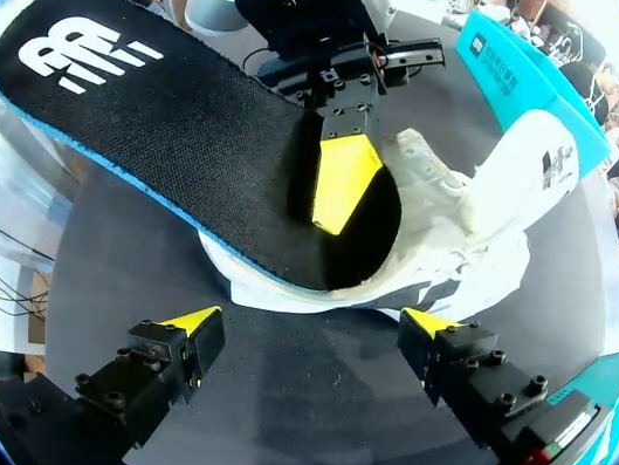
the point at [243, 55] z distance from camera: 32.8 cm.
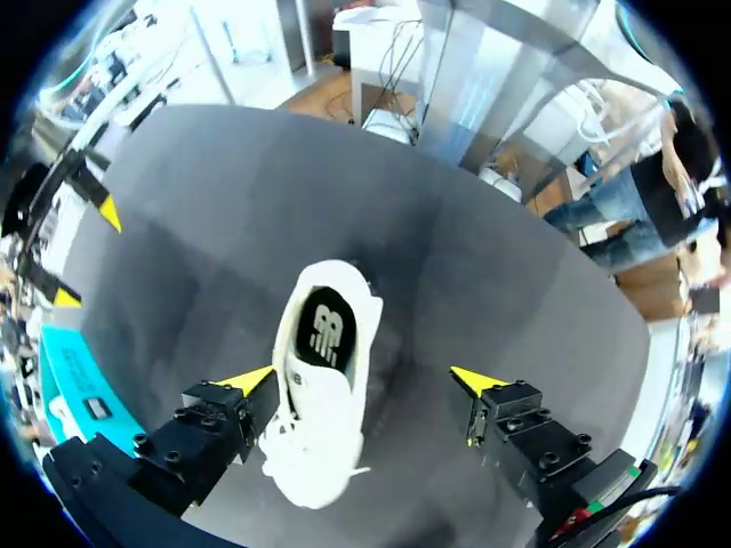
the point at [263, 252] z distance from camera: 29.6 cm.
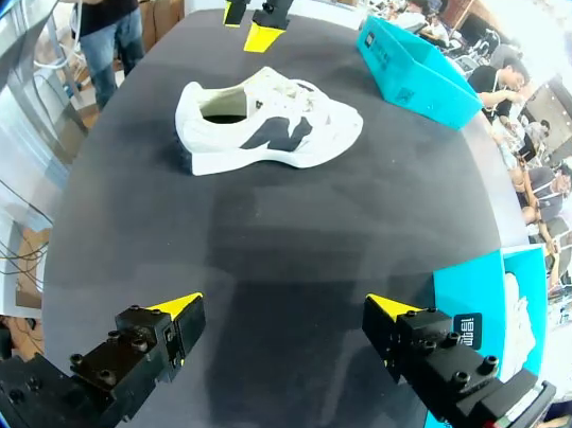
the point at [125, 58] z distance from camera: 78.2 cm.
